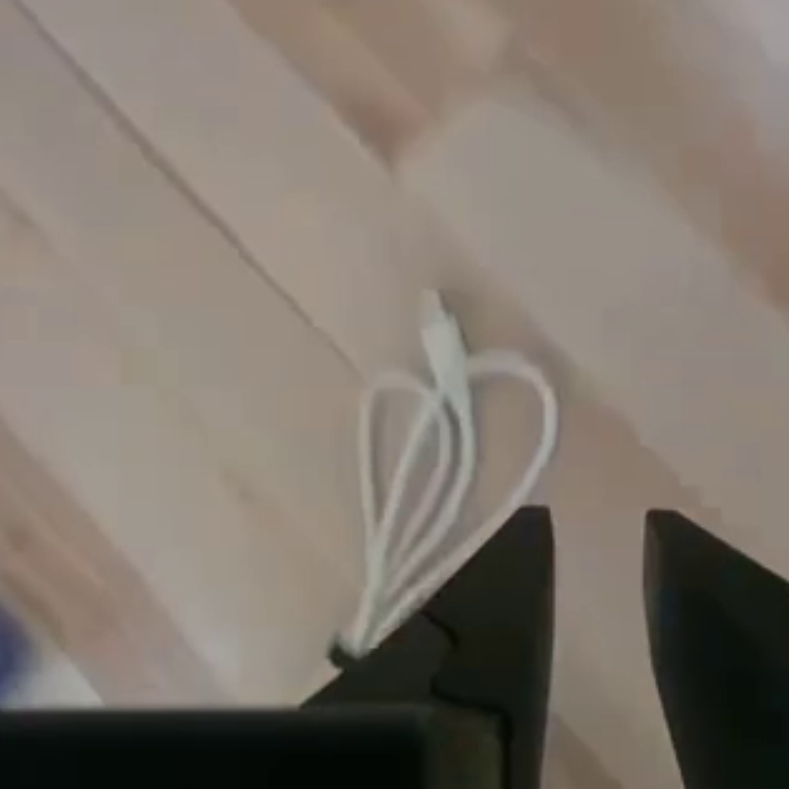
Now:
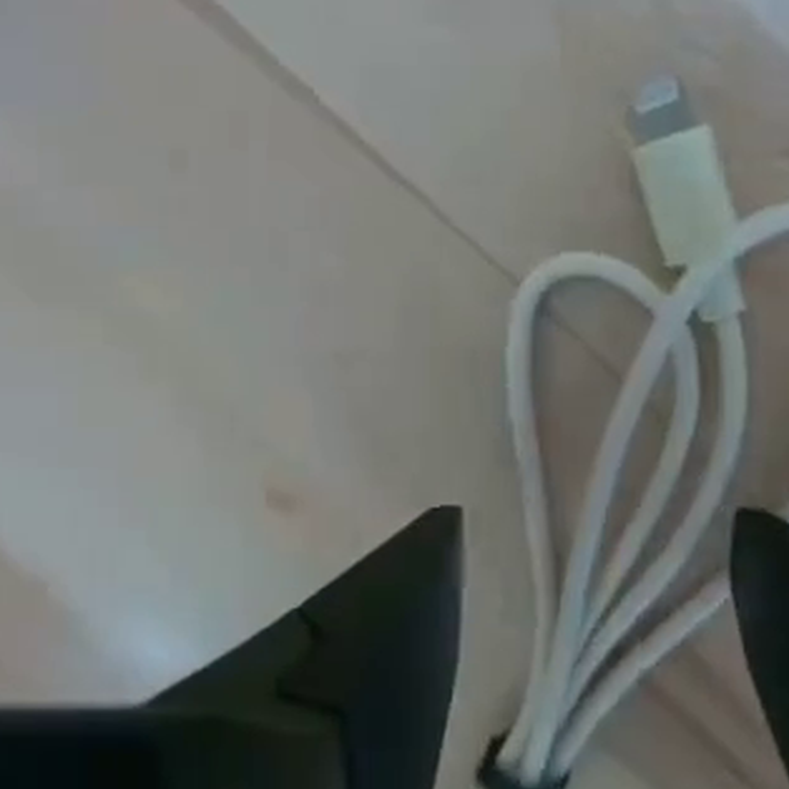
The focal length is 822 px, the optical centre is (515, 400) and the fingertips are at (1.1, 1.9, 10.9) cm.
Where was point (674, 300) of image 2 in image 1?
[436, 394]
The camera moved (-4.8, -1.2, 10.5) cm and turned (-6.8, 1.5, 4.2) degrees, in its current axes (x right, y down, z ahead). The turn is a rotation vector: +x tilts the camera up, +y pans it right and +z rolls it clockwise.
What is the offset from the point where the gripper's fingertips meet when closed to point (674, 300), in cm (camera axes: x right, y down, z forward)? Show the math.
In image 1: (436, 394)
Lens distortion: small
Without the rotation = (436, 394) rotated by (6.8, -1.5, -4.2) degrees = (410, 303)
Disparity in x = 410 − 674 = -264 px
Pixels from centre = 410 − 515 = -105 px
Depth = (focal length × move right − pixels from centre × move ahead) / disparity = (822 × (-4.8) − (-105) × 10.5) / (-264) = (-3945.6 − (-1102.5)) / (-264) = -2843.1 / (-264) = 10.8 cm
Right of the camera = (x − centre x) × depth / focal length = (674 − 515) × 10.8 / 822 = 2.1 cm
Down from the camera = (y − centre y) × depth / focal length = (300 − 400) × 10.8 / 822 = -1.3 cm
Offset = (right, down, depth) − fingertips = (2.1, -1.3, 10.8) − (1.1, 1.9, 10.9) = (1.0, -3.2, -0.1) cm
Would the fingertips close on that exact spot? no
